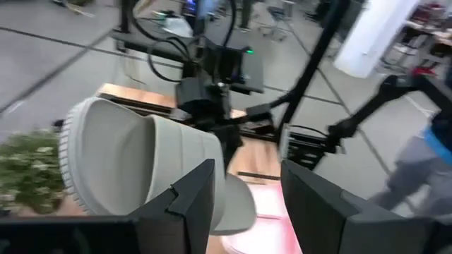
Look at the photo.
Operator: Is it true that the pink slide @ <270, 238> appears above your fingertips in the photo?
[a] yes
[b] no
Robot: [b] no
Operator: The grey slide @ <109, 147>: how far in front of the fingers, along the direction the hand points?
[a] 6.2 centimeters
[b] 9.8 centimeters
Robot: [a] 6.2 centimeters
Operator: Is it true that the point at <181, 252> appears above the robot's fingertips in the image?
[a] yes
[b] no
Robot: [b] no
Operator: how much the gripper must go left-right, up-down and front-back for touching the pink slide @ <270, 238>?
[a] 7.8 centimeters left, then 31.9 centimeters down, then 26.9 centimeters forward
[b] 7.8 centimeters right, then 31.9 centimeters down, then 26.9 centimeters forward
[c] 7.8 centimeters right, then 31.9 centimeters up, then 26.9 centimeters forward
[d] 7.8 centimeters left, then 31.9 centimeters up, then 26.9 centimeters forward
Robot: [b] 7.8 centimeters right, then 31.9 centimeters down, then 26.9 centimeters forward
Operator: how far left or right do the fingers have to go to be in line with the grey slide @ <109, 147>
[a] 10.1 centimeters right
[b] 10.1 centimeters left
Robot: [b] 10.1 centimeters left
